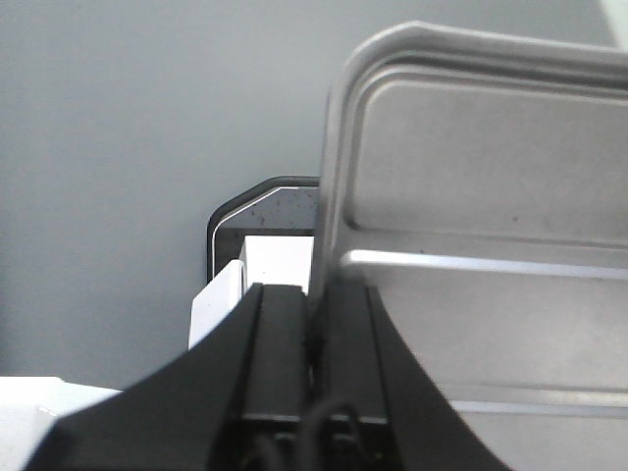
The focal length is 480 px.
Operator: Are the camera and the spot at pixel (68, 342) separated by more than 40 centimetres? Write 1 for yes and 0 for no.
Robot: 1
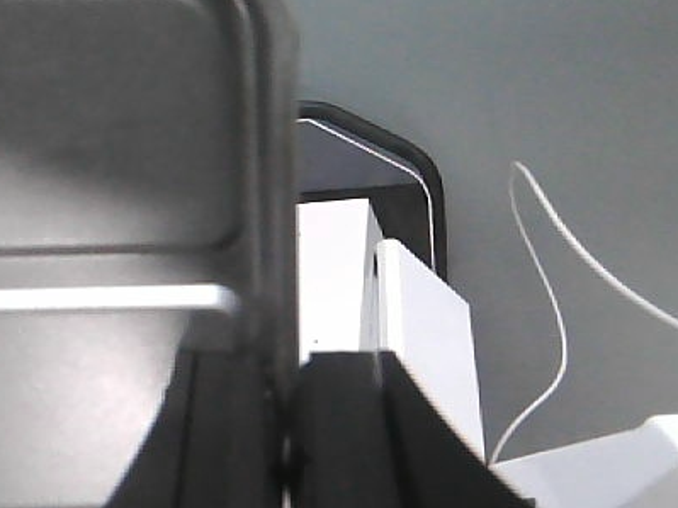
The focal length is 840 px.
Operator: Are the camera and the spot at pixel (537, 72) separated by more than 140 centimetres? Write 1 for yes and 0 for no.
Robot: 0
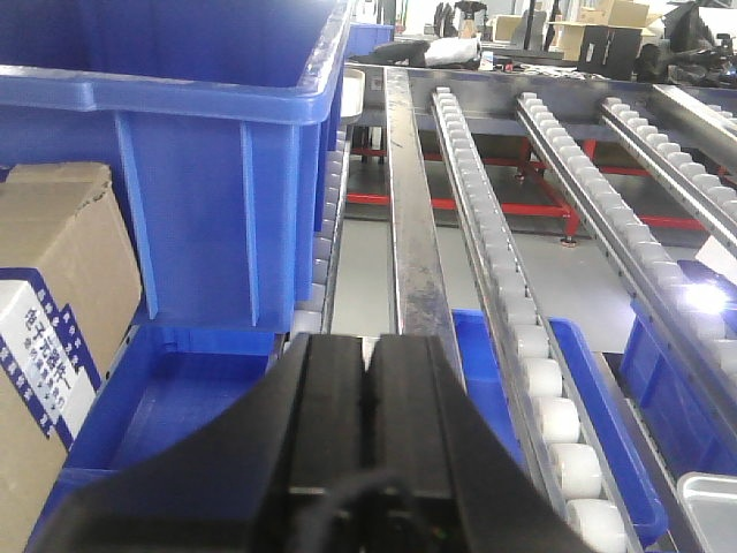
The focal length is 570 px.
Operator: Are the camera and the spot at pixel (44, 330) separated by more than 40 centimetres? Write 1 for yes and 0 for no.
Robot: 0
